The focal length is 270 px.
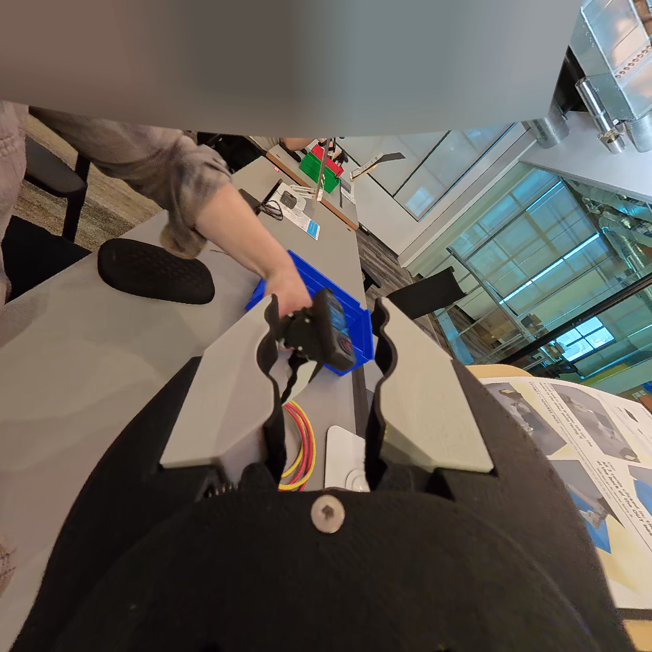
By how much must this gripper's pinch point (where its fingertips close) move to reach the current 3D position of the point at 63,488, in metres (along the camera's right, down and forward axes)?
(-0.258, 0.174, 0.116)

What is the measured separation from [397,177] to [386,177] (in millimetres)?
196

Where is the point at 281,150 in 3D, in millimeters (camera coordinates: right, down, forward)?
(-312, -1224, 1910)

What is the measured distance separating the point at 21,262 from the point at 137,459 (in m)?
0.570

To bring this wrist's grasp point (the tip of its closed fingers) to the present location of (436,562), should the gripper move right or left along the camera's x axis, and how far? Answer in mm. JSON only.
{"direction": "right", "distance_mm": 17}

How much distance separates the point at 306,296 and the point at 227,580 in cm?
39.0

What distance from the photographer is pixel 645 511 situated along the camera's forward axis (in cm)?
31.3

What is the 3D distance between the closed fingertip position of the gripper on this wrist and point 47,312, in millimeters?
414

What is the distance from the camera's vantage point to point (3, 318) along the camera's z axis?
321mm

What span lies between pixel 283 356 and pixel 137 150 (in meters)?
0.403

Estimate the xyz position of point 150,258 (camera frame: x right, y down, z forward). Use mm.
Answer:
(-318, -122, 497)

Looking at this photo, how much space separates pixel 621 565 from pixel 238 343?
443 mm

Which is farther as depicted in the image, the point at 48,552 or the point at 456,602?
the point at 48,552

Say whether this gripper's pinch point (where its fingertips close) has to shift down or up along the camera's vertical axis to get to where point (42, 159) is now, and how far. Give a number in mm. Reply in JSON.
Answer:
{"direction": "up", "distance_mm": 263}

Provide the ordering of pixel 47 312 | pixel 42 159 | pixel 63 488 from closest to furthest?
pixel 63 488, pixel 47 312, pixel 42 159

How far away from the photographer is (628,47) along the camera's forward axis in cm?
224.3

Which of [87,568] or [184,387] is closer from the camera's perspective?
[87,568]

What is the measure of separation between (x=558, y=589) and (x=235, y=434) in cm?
6.5

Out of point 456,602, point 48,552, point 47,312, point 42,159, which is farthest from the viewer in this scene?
point 42,159

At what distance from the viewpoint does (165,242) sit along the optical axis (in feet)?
1.470

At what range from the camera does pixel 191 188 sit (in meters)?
0.391

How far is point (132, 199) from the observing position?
1.713m

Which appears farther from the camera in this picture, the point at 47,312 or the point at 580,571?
the point at 47,312

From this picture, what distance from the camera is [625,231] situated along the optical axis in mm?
4124

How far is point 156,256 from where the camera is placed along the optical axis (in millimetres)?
511

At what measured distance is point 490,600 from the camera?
0.040 metres

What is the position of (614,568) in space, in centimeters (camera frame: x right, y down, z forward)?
(29.0, 24.4, 27.5)
